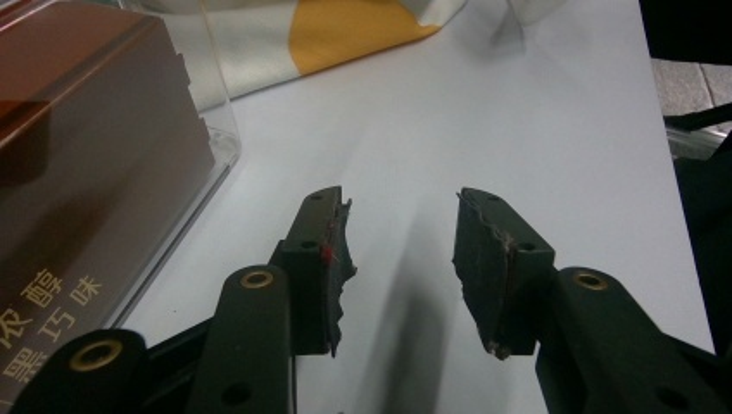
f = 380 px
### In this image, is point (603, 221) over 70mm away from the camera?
yes

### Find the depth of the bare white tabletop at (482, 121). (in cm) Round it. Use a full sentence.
The bare white tabletop at (482, 121) has a depth from the camera of 17cm.

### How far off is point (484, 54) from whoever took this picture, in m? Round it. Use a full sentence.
The depth of point (484, 54) is 0.20m.

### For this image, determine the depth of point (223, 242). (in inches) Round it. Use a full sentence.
Point (223, 242) has a depth from the camera of 5in.

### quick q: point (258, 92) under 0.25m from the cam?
yes

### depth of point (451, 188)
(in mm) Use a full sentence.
The range from the camera to point (451, 188) is 148mm.

